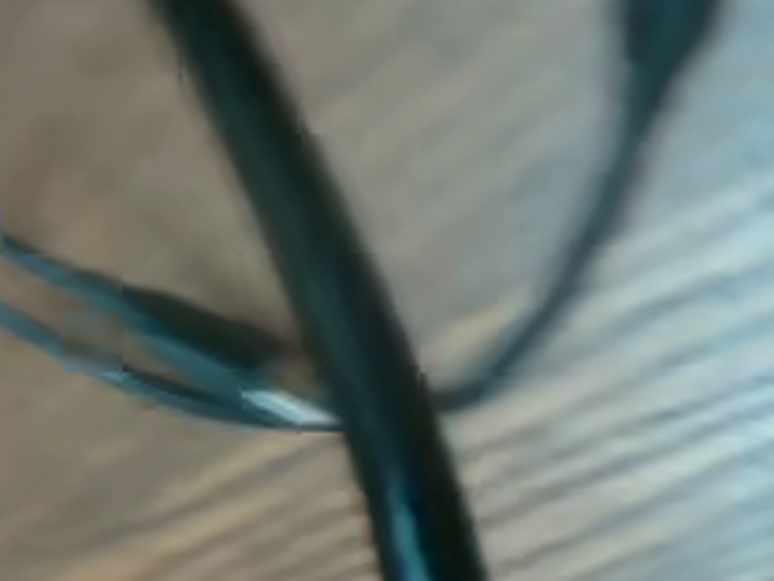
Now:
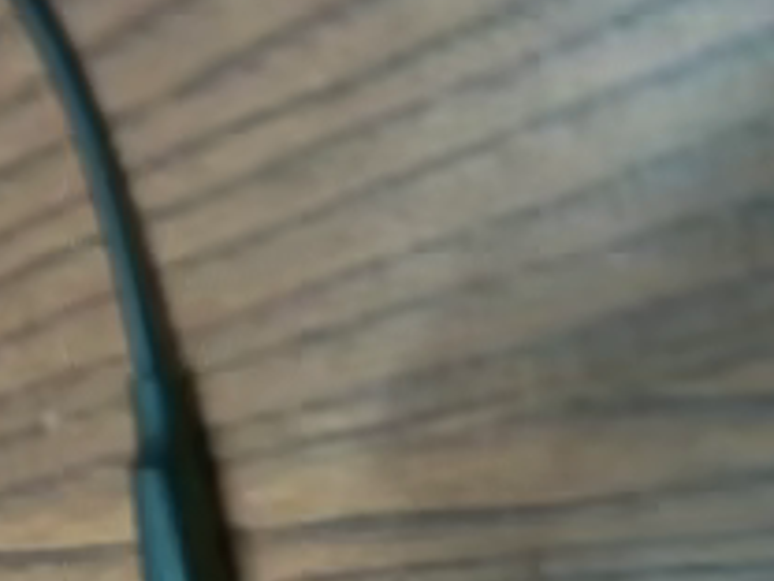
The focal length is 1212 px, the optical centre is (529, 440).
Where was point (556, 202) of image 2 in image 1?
[47, 428]
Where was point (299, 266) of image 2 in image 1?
out of view
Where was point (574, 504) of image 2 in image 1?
out of view
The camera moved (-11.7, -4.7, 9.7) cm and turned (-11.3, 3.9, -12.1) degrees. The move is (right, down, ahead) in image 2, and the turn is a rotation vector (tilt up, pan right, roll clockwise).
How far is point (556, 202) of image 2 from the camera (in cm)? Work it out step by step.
In image 1: (47, 428)
Lens distortion: small
With the camera's turn undone = (47, 428) rotated by (11.3, -3.9, 12.1) degrees = (-27, 65)
Disparity in x = -27 - 556 = -583 px
Pixels from centre = -27 - 529 = -556 px
Depth = (focal length * move right - pixels from centre * move ahead) / disparity = (1212 * (-11.7) - (-556) * 9.7) / (-583) = (-14180.4 - (-5393.2)) / (-583) = -8787.2 / (-583) = 15.1 cm
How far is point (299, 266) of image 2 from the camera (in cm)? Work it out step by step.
In image 1: out of view, so can't triangulate
Estimated depth ≈ 16.3 cm
